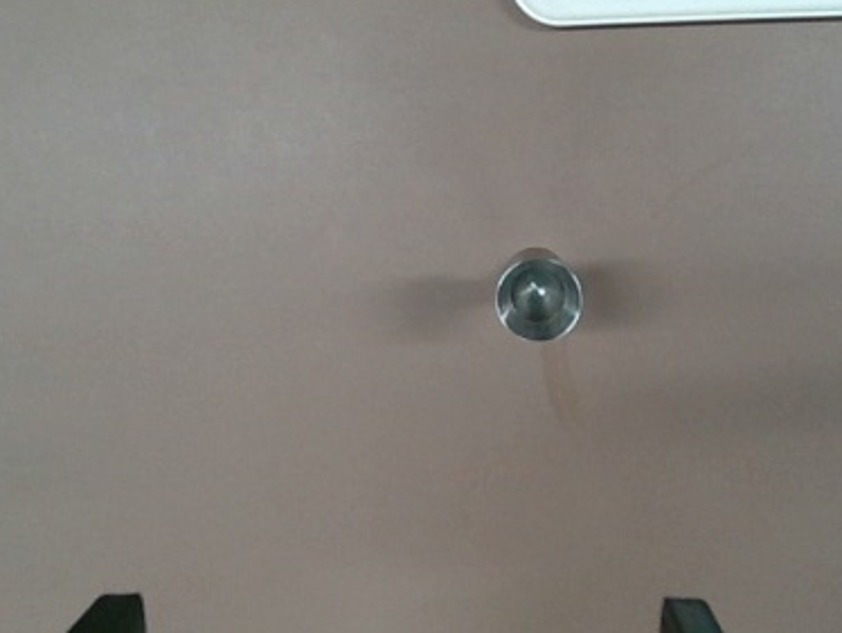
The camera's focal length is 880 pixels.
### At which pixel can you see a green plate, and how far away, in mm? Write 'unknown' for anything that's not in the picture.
unknown

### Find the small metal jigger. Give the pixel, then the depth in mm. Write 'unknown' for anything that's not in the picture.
(536, 296), 584 mm

